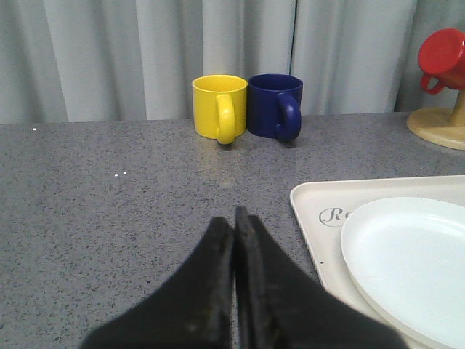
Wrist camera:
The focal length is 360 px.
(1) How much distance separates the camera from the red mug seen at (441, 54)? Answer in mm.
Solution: 493 millimetres
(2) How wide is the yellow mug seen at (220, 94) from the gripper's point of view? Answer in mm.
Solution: 82 millimetres
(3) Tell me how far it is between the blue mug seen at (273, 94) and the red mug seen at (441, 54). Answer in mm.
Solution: 234 millimetres
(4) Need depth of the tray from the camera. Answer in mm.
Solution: 424 millimetres
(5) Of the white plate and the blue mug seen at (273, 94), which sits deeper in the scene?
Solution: The blue mug
